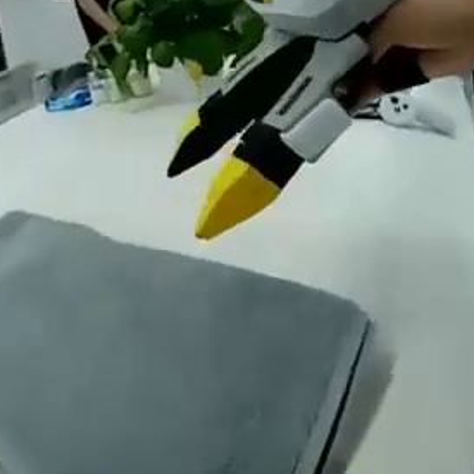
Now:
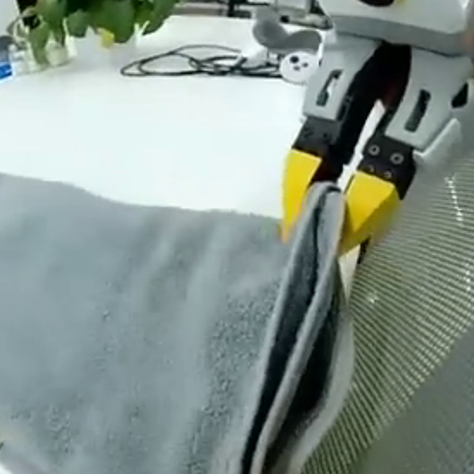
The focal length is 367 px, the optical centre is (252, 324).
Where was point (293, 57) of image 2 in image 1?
[392, 98]
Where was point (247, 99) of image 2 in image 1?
[354, 144]
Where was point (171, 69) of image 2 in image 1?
hidden
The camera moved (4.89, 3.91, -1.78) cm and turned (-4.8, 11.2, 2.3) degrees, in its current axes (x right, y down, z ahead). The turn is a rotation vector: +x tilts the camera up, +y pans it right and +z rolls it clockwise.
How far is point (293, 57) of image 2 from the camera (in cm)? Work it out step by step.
Same point in image 1: (392, 98)
Lens distortion: too large to triangulate
Depth by eye ≈ 50.7 cm
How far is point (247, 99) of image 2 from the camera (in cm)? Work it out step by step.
Same point in image 1: (354, 144)
Lens distortion: too large to triangulate
Depth by eye ≈ 45.2 cm
